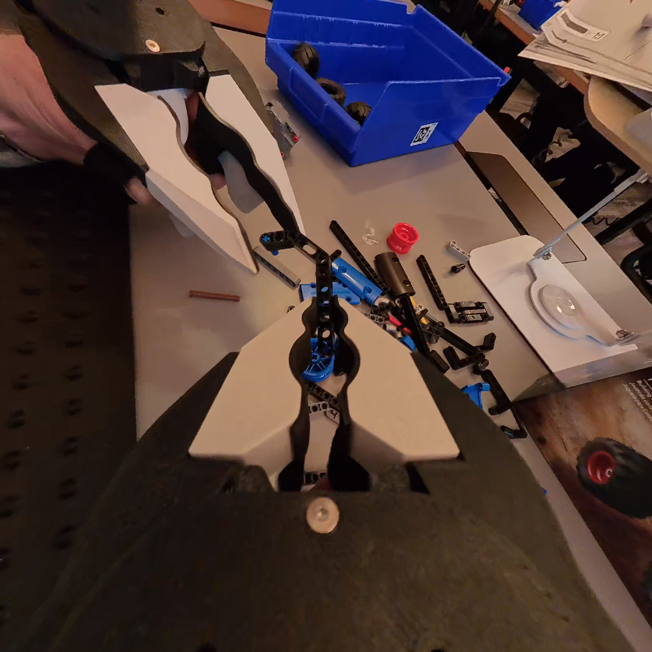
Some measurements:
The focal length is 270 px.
Input: Which of these is closer to the viewer: the black lego beam assembly at (323, 275) or the brown axle at (214, 295)?
Output: black lego beam assembly
Input: Which is farther from the spot the photo was taken from, the blue bin at (388, 88) or the spot at (36, 69)?
Output: blue bin at (388, 88)
Input: How far does the spot at (476, 229) lie from the point of view of this shot? In millimeters, please. Number only.
Output: 387
Input: Distance, the black lego beam assembly at (323, 275) to the blue bin at (388, 88)? In millimeters, please. Number only.
Output: 271
Input: I'm trying to figure out if the spot at (7, 338) or the spot at (85, 188) is closer to the camera. Which?
Output: spot at (7, 338)
Input: between the spot at (600, 500) and the spot at (161, 54) which is further from camera
Output: spot at (600, 500)
Input: distance camera the spot at (561, 513)
In millimeters, please. Number only.
Output: 229
Input: Please estimate how far the spot at (476, 229) lies from the brown axle at (214, 295). In millimeters, please. Number only.
Output: 362
